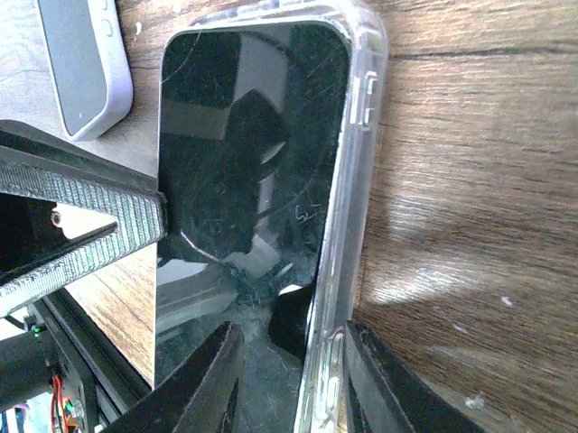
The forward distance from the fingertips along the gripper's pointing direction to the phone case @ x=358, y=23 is 1.2 cm.
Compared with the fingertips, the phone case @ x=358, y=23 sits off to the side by 1.3 cm right.
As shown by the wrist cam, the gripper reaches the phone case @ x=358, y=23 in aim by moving up.
